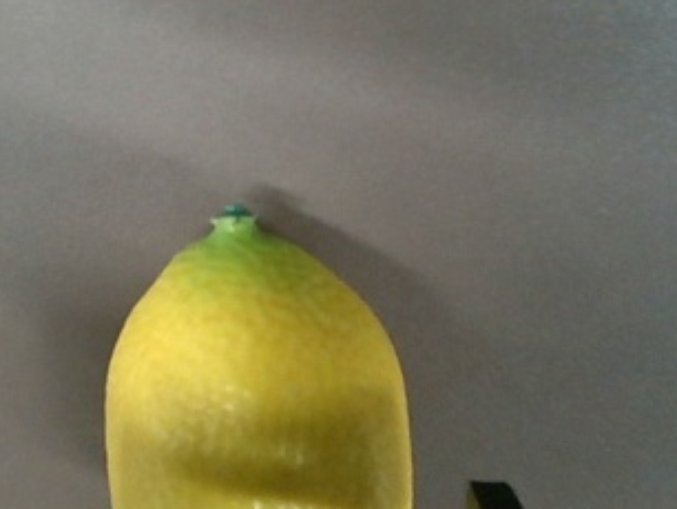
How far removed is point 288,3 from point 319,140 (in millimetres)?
31

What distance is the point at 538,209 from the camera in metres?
0.20

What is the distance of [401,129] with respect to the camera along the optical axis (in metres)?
0.19

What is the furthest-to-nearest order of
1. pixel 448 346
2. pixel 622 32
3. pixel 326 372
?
1. pixel 448 346
2. pixel 622 32
3. pixel 326 372

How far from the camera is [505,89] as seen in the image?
0.608 feet

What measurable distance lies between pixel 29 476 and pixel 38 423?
17mm

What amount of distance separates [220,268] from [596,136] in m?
0.09

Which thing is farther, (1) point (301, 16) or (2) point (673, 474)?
(2) point (673, 474)

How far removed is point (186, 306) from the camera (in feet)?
0.54

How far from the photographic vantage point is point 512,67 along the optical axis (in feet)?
0.60

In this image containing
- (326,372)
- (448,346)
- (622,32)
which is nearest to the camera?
(326,372)

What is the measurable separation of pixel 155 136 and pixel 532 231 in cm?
8.8

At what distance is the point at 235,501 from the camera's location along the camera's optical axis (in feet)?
0.51

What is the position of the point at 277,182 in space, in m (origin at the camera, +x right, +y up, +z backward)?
(-0.014, 0.016, -0.192)

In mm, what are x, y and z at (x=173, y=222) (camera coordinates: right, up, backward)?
(-38, 8, -195)

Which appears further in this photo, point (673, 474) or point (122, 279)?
point (673, 474)

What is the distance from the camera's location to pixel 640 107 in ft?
0.62

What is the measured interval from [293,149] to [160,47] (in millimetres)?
36

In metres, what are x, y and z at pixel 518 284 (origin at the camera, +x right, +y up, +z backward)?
(0.042, -0.007, -0.204)

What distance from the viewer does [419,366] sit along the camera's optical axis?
0.697 feet

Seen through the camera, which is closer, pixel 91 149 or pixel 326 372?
pixel 326 372

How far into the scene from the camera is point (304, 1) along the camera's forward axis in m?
0.18
